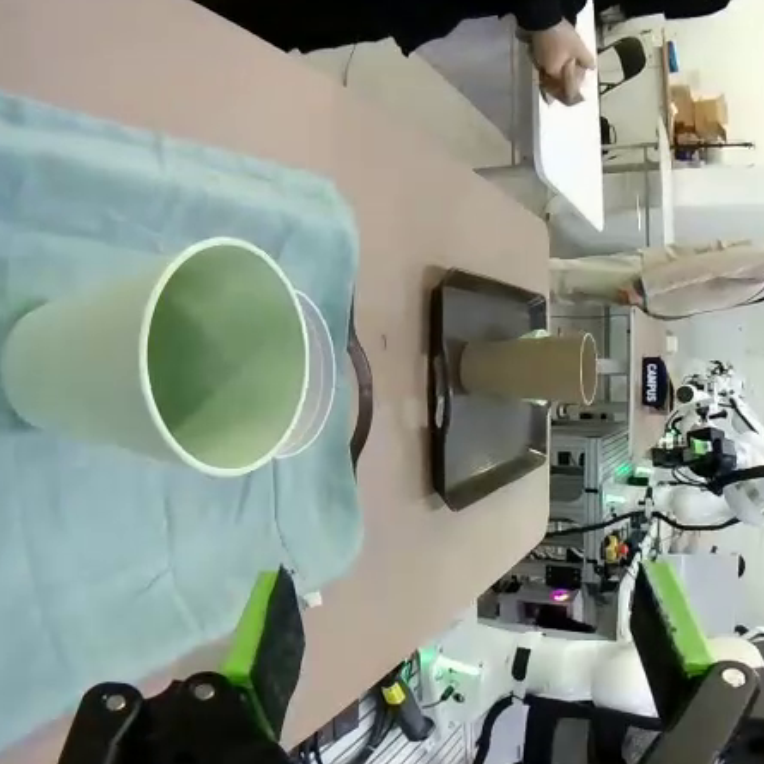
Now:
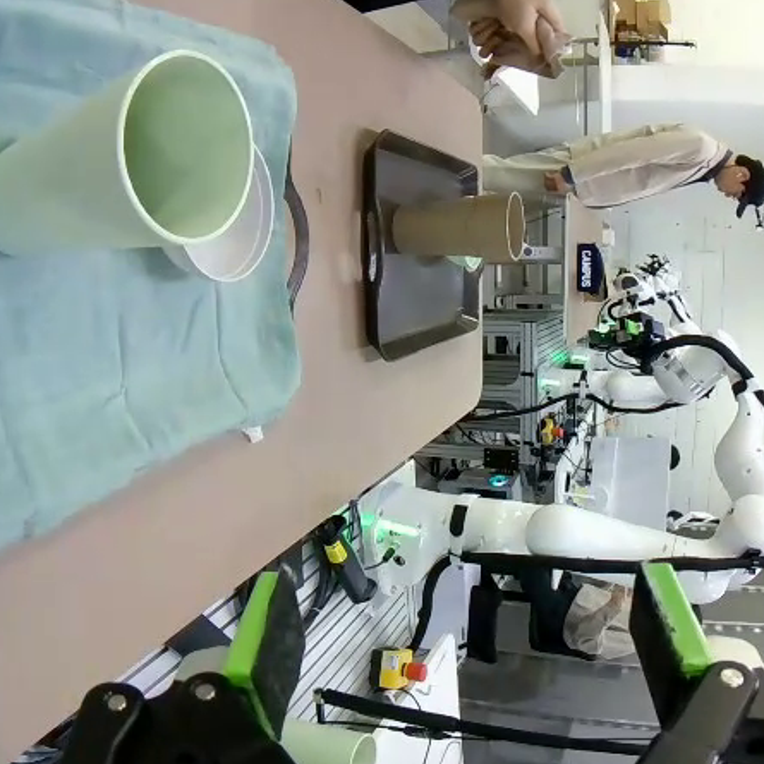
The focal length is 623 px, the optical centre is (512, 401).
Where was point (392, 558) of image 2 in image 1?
[451, 696]
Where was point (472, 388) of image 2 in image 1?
[539, 526]
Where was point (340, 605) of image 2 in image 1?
[396, 742]
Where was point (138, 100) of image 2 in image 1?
[171, 281]
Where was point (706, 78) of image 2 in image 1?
out of view
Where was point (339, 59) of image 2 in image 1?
[402, 191]
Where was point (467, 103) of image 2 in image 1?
[534, 227]
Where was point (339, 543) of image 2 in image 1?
[397, 685]
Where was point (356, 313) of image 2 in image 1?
[421, 460]
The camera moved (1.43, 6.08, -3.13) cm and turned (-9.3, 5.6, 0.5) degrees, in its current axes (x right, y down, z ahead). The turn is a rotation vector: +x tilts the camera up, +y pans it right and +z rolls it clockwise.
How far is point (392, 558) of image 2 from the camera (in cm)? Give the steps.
Match in image 1: (451, 696)
Lens distortion: too large to triangulate
Depth ~ 109.9 cm
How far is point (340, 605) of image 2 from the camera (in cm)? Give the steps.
Match in image 1: (396, 742)
Lens distortion: too large to triangulate
Depth ~ 99.8 cm
